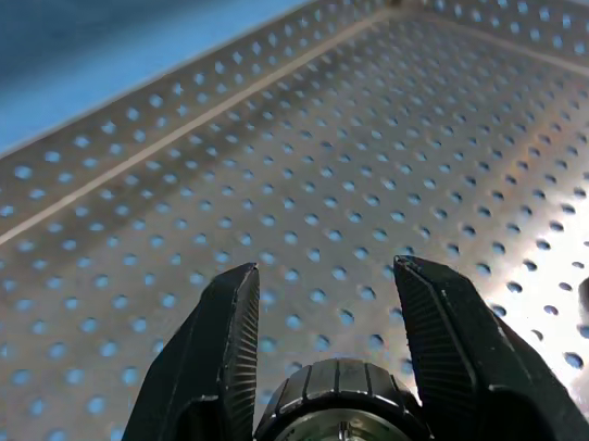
- farther one between the metal roller at (339, 425) and the surface at (121, 113): The surface at (121, 113)
- the surface at (239, 154) depth estimate: 25.4 centimeters
- depth reading for the surface at (42, 389): 17.0 centimeters
- the surface at (427, 30) distance from lens: 33.9 centimeters
- measured depth of the surface at (548, 173): 24.2 centimeters
- the surface at (326, 36) depth estimate: 32.0 centimeters
- the metal roller at (339, 425) / the surface at (326, 36) distance: 30.1 centimeters
